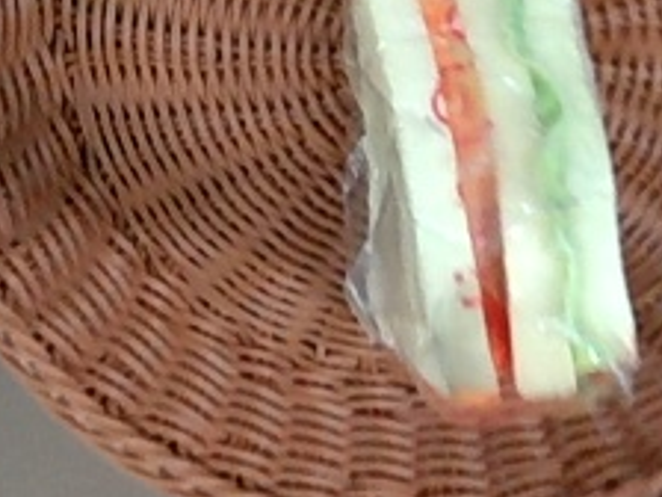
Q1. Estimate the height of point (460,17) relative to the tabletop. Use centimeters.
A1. approximately 6.8cm

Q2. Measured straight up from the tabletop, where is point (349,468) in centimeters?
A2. approximately 3.8cm

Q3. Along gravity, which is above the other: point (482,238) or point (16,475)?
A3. point (482,238)

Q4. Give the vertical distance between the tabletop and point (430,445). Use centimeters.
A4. approximately 3.0cm

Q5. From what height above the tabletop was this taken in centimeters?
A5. approximately 34.3cm

